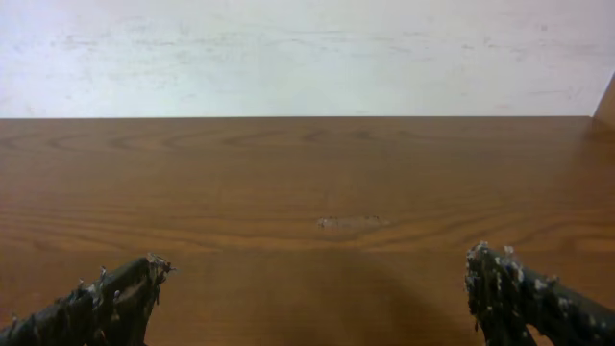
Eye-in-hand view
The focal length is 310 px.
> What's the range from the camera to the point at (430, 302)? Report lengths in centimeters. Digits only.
27.1
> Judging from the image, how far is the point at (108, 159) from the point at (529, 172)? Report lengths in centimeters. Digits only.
63.1
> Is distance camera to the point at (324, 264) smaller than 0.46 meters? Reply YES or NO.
YES
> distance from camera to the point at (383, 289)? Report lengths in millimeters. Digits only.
282
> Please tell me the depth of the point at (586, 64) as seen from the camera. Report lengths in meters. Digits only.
0.556
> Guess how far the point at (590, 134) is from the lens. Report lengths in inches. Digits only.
21.4
